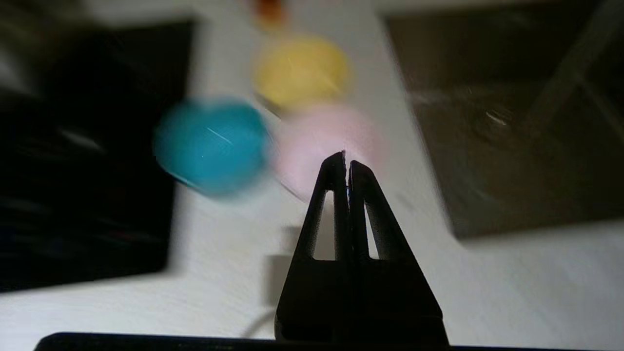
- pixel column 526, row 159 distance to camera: 365 mm.
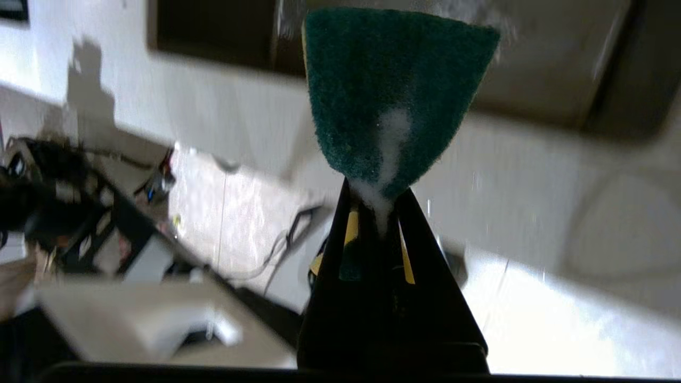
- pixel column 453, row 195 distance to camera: 276 mm.
